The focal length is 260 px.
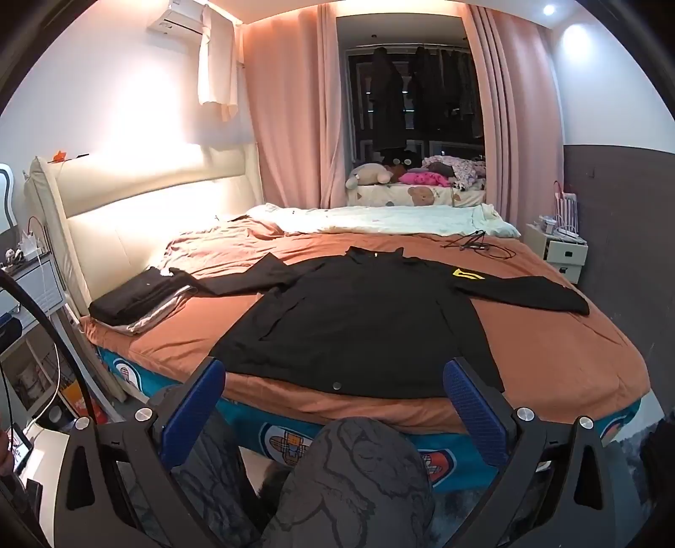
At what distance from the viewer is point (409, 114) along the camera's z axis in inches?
82.92

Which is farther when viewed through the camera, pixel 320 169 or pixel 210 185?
pixel 320 169

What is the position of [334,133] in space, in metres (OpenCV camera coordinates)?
(-0.006, -1.126, 1.725)

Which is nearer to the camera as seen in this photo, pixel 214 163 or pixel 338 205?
pixel 214 163

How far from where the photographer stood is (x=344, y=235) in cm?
135.8

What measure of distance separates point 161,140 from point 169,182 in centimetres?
26.3

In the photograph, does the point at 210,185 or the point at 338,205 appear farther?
the point at 338,205

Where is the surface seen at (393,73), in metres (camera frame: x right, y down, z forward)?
(0.521, -1.908, 1.751)

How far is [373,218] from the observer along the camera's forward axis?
151.7 centimetres

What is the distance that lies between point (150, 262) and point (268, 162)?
1.38 m

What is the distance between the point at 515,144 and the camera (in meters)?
1.45

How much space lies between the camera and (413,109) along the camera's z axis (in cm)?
205.9

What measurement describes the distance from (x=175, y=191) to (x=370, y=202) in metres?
1.42

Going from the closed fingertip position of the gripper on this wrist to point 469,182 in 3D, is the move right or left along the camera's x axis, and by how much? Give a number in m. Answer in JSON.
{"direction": "right", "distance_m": 1.089}

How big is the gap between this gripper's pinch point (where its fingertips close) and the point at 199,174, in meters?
1.58

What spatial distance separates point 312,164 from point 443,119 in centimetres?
127.4

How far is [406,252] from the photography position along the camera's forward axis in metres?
1.03

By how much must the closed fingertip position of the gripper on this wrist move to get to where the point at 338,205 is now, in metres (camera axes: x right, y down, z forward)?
(0.021, -0.663, 1.852)

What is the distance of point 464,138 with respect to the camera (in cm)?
199.2

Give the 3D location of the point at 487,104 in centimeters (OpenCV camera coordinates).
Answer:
(113.9, -136.5, 138.1)

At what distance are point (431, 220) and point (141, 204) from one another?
1485mm

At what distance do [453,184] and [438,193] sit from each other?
0.18m

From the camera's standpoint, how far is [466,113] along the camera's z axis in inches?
69.02

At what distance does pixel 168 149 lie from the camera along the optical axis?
1.03 m
